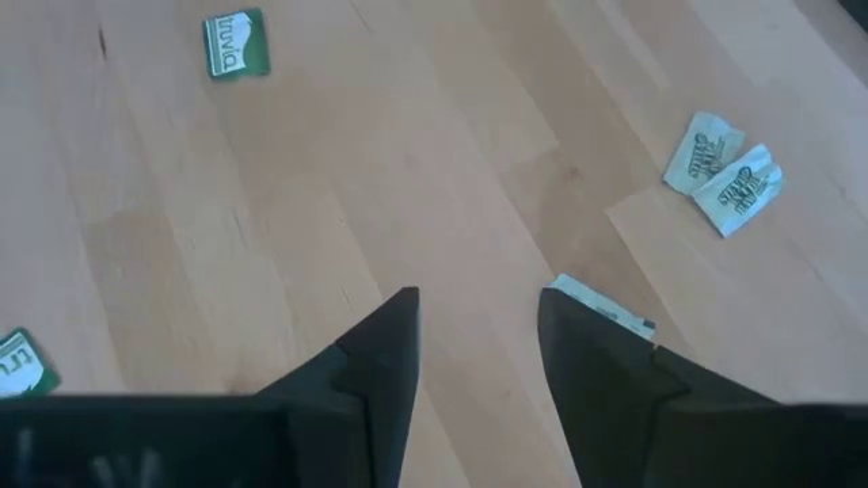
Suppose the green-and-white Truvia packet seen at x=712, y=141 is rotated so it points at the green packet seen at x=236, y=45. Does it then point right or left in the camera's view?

Left

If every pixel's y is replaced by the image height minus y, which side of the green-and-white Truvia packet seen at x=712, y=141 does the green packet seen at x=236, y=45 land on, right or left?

Left

